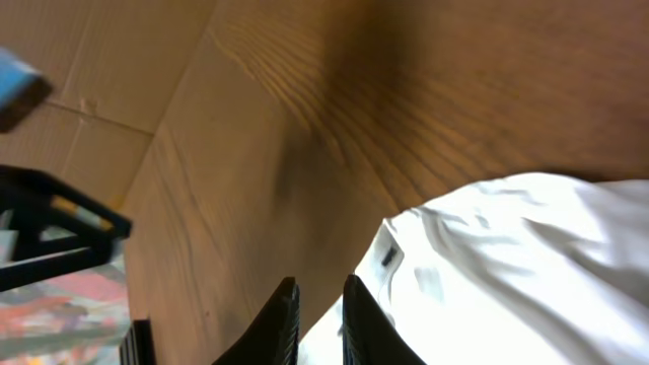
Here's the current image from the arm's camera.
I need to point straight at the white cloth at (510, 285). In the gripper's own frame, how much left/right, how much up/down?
0.097 meters right, then 0.048 meters down
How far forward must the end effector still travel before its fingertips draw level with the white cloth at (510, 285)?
~0.060 meters
